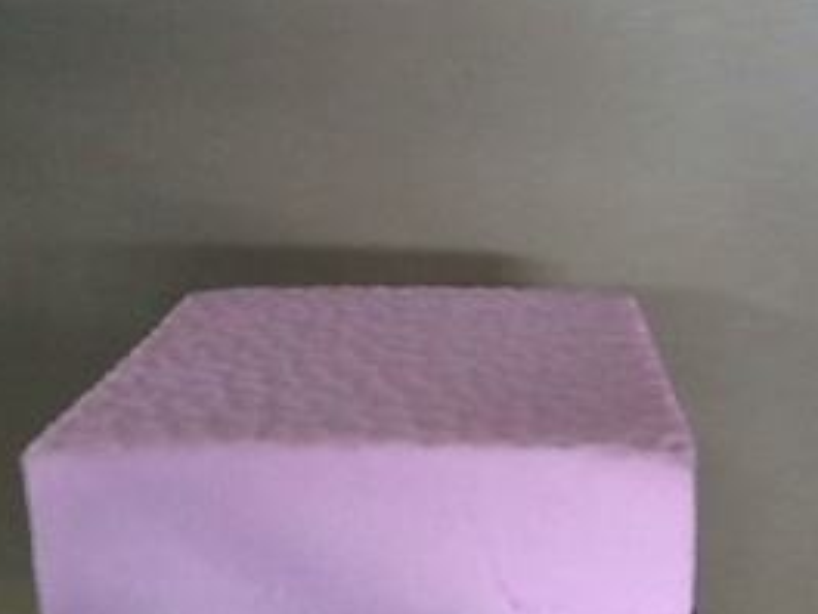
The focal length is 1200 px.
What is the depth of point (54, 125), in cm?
19.3
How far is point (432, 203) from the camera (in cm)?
19.1
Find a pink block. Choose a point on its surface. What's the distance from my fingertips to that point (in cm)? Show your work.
Where the fingertips would meet: pixel (405, 575), depth: about 16.4 cm
Pink block: pixel (391, 519), depth: about 10.2 cm
Forward = object depth - fingertip depth = 10.2 - 16.4 = -6.2 cm
Right of the fingertips: about 0.3 cm
Down from the fingertips: about -2.7 cm
Straight-line distance = sqrt(forward^2 + right^2 + down^2) = sqrt((-6.2)^2 + 0.3^2 + (-2.7)^2) = 6.8 cm
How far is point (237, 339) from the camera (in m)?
0.138
